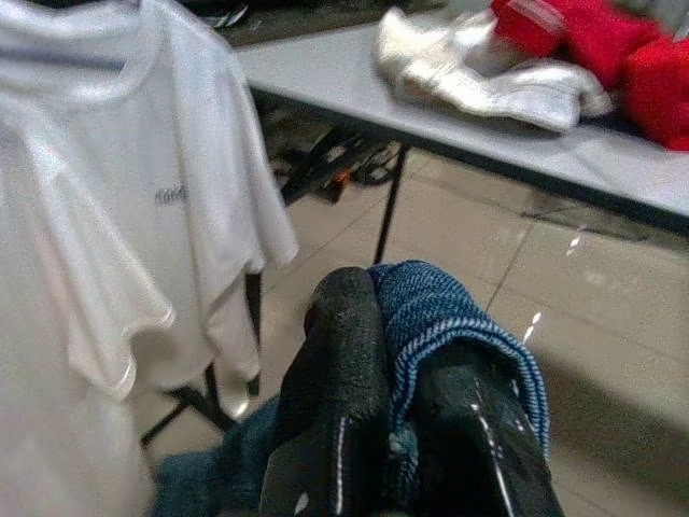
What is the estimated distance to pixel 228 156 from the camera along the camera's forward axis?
449 millimetres

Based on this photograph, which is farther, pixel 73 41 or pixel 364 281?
pixel 73 41

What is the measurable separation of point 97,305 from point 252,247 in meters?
0.197

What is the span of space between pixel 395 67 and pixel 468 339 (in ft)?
1.457

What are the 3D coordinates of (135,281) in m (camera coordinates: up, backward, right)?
(-0.020, -0.387, -0.190)

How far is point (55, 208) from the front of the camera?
312mm

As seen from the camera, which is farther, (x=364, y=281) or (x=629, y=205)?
(x=629, y=205)

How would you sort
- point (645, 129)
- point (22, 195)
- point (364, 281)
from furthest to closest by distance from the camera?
point (645, 129)
point (22, 195)
point (364, 281)

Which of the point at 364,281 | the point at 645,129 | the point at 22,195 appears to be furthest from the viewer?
the point at 645,129

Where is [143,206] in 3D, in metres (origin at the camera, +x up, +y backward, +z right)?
(0.057, -0.467, -0.220)

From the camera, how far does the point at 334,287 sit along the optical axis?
8.2 cm

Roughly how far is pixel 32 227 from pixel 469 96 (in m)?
0.373

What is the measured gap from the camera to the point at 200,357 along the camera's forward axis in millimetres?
648

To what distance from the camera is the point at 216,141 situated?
436 millimetres

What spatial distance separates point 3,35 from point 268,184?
0.252m

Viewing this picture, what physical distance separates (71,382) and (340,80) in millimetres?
412

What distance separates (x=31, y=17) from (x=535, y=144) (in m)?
0.435

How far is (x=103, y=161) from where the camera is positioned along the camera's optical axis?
427 mm

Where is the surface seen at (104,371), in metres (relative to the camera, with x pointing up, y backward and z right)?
(-0.099, -0.384, -0.215)

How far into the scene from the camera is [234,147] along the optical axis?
1.467 ft

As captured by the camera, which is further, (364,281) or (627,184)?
(627,184)

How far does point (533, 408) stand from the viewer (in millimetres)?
65

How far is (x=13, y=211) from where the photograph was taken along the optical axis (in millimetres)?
299
